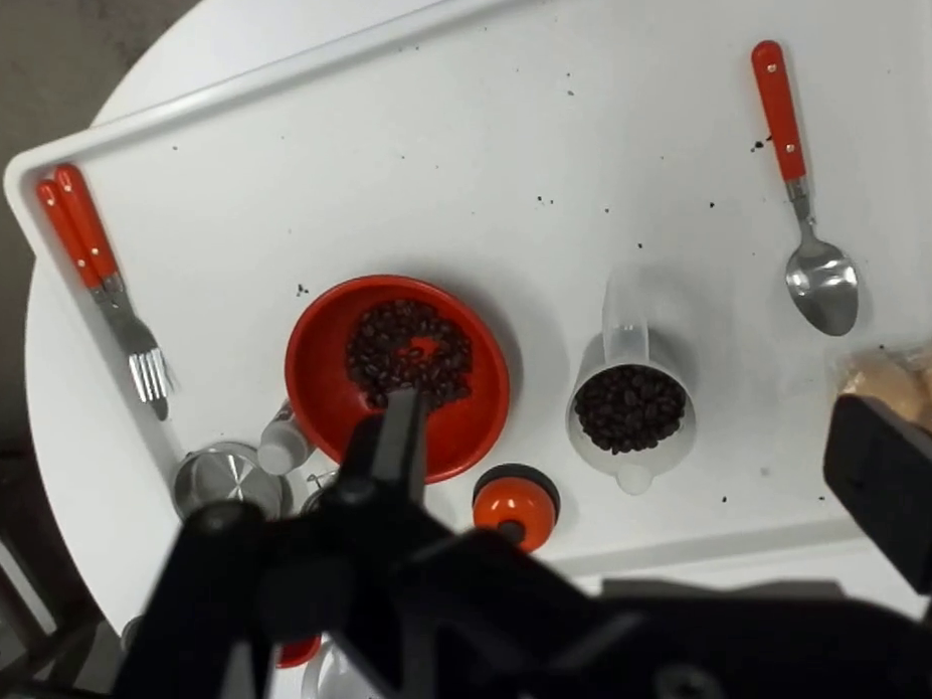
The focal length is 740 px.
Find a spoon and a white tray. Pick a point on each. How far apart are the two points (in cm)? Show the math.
Spoon: at (821, 280), depth ≈ 48.7 cm
White tray: at (401, 154), depth ≈ 51.8 cm
Difference across the image ≈ 29.5 cm
Depth difference = 51.8 − 48.7 = 3.1 cm
Distance = √(difference across the image² + depth difference²) = √(29.5² + 3.1²) = 29.7 cm
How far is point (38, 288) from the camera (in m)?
0.614
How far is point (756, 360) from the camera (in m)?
0.530
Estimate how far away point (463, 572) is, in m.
0.092
